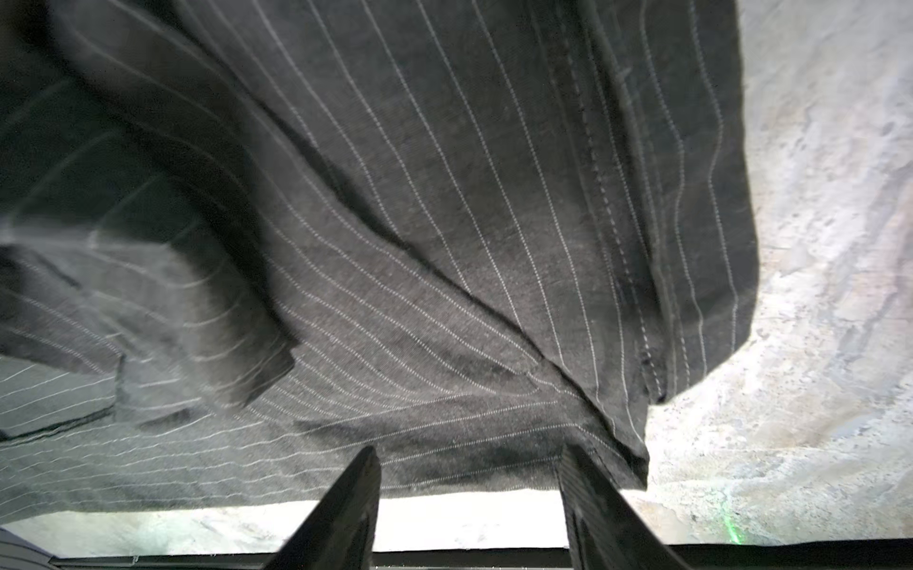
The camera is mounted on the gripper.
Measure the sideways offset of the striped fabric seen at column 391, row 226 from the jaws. left by 22 mm
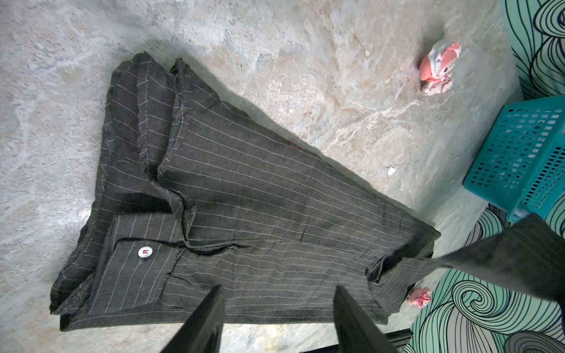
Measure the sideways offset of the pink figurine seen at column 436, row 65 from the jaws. right by 213 mm
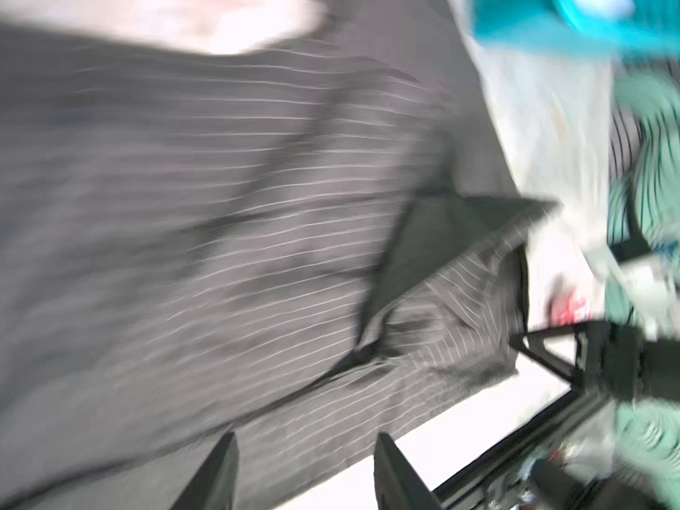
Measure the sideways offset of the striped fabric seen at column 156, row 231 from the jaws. left by 106 mm
